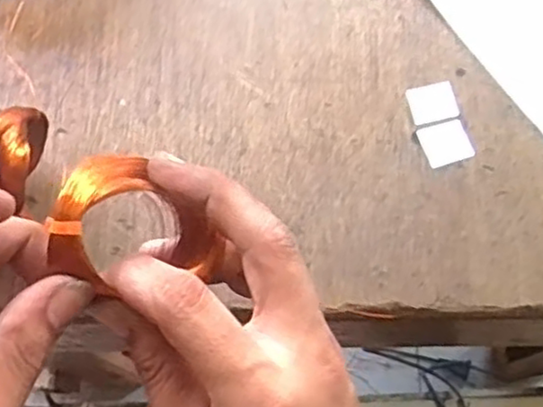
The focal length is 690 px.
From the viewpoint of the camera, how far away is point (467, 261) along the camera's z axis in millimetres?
312

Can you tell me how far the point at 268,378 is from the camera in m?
0.220

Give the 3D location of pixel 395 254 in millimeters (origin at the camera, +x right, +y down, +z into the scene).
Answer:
(56, 23, 313)

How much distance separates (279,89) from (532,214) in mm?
134

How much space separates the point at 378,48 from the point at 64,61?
15.6 cm

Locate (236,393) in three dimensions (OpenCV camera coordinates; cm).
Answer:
(-1.1, 6.0, 21.9)

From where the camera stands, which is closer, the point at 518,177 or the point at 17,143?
the point at 17,143

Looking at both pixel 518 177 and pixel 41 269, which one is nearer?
pixel 41 269

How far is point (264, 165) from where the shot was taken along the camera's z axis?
0.326 m

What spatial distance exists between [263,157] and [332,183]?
0.035 meters

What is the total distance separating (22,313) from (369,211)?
0.161 m

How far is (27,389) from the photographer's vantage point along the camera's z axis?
22.0cm

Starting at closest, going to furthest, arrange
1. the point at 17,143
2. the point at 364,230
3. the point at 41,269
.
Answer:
the point at 41,269, the point at 17,143, the point at 364,230

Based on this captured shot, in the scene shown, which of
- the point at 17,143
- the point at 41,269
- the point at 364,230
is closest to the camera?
the point at 41,269

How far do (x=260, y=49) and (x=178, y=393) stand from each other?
0.178 m

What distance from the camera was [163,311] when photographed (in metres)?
0.222

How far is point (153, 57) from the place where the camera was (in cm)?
34.3

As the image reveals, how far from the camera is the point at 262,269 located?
0.236 m

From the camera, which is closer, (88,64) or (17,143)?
(17,143)

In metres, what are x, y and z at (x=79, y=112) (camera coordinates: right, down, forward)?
(-0.092, -0.043, 0.333)

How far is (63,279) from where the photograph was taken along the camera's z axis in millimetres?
232

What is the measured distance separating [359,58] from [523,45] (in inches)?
3.30

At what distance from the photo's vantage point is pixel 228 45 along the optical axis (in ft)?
1.134
